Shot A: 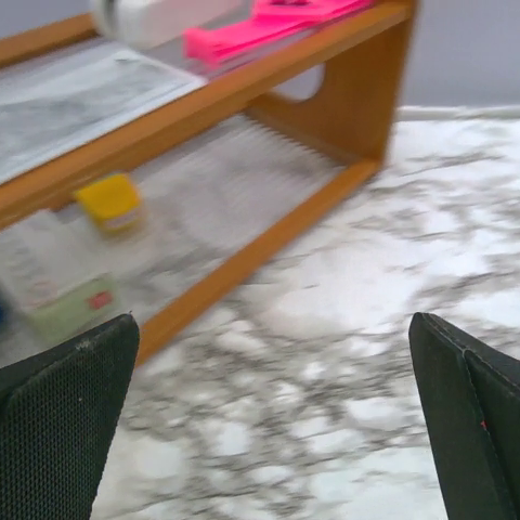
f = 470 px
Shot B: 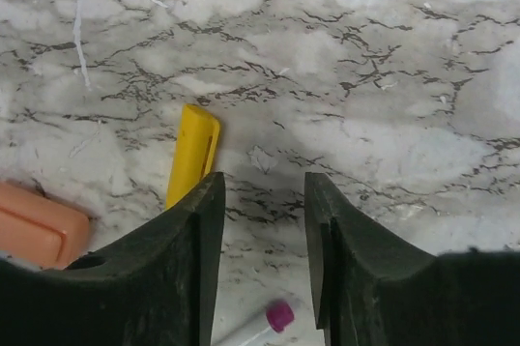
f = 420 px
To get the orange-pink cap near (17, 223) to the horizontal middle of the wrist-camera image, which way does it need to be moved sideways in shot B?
Right.
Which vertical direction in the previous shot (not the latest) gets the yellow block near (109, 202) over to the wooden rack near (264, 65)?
Up.
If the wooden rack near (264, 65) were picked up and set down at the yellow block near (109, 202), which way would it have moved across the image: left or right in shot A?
Left.
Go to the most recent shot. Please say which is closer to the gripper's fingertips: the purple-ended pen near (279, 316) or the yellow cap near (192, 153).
The yellow cap.
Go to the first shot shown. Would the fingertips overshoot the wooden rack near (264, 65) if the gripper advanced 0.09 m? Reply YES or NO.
NO.
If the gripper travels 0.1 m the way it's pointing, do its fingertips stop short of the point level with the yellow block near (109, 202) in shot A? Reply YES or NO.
YES.
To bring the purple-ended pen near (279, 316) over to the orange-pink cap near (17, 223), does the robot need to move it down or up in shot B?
Up.
